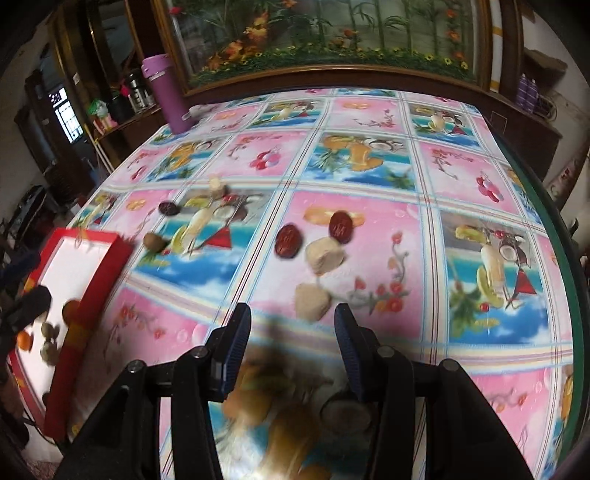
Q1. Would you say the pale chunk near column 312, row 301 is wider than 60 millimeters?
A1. No.

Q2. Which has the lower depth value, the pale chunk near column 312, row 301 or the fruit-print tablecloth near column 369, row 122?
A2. The pale chunk.

